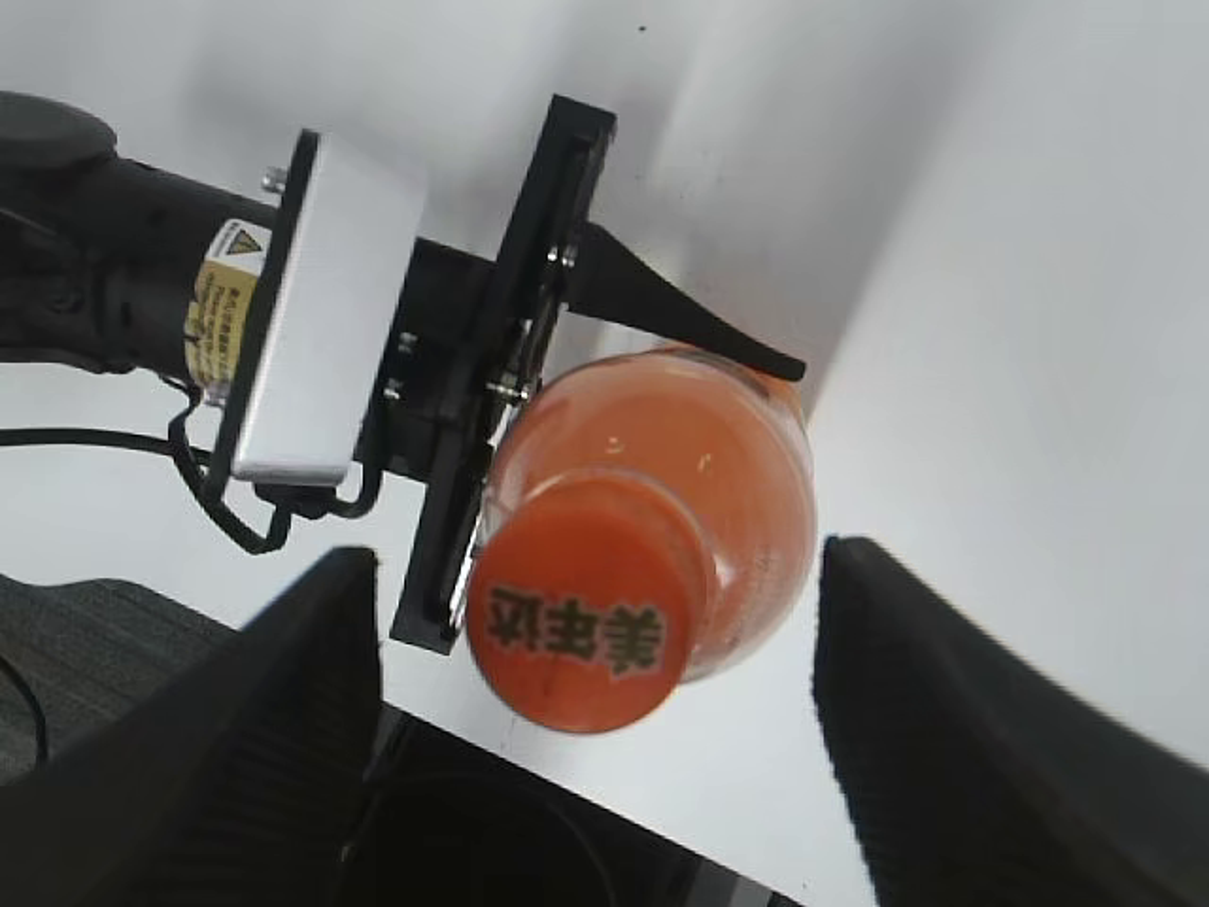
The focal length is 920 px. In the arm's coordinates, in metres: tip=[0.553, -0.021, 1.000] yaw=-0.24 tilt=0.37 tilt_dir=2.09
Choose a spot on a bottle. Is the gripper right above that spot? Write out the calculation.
Bottle: pixel (648, 501)
Where the gripper would land: (599, 615)
Error right in the image ~ 0.007 m
Error up in the image ~ 0.015 m
Image right, in the arm's axes = (cos(yaw), sin(yaw)) = (cos(-0.24), sin(-0.24)) = (0.971, -0.238)
Image up, in the arm's axes = (-sin(yaw), cos(yaw)) = (0.238, 0.971)
Move = error right * image right + error up * image up = 0.007 * (0.971, -0.238) + 0.015 * (0.238, 0.971) = (0.010, 0.013) m
New position = tip + move = (0.553, -0.021) + (0.010, 0.013) = (0.563, -0.008) m
Length of the move = sqrt(0.010**2 + 0.013**2) = 0.016 m
Lined up (within 0.02 m)? 0.016 < 0.02, so yes
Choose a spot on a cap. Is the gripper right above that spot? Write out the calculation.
Cap: pixel (590, 586)
Where the gripper would land: (599, 615)
Error right in the image ~ 0.001 m
Error up in the image ~ 0.008 m
Image right, in the arm's axes = (cos(yaw), sin(yaw)) = (cos(-0.24), sin(-0.24)) = (0.971, -0.238)
Image up, in the arm's axes = (-sin(yaw), cos(yaw)) = (0.238, 0.971)
Move = error right * image right + error up * image up = 0.001 * (0.971, -0.238) + 0.008 * (0.238, 0.971) = (0.003, 0.008) m
New position = tip + move = (0.553, -0.021) + (0.003, 0.008) = (0.556, -0.013) m
Length of the move = sqrt(0.003**2 + 0.008**2) = 0.009 m
Lined up (within 0.02 m)? 0.009 < 0.02, so yes
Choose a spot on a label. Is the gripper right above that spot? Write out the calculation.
Label: pixel (233, 265)
Where the gripper would land: (599, 615)
Error right in the image ~ -0.123 m
Error up in the image ~ 0.046 m
Image right, in the arm's axes = (cos(yaw), sin(yaw)) = (cos(-0.24), sin(-0.24)) = (0.971, -0.238)
Image up, in the arm's axes = (-sin(yaw), cos(yaw)) = (0.238, 0.971)
Move = error right * image right + error up * image up = -0.123 * (0.971, -0.238) + 0.046 * (0.238, 0.971) = (-0.108, 0.074) m
New position = tip + move = (0.553, -0.021) + (-0.108, 0.074) = (0.445, 0.053) m
Length of the move = sqrt((-0.108)**2 + 0.074**2) = 0.131 m
Lined up (within 0.02 m)? 0.131 >= 0.02, so no
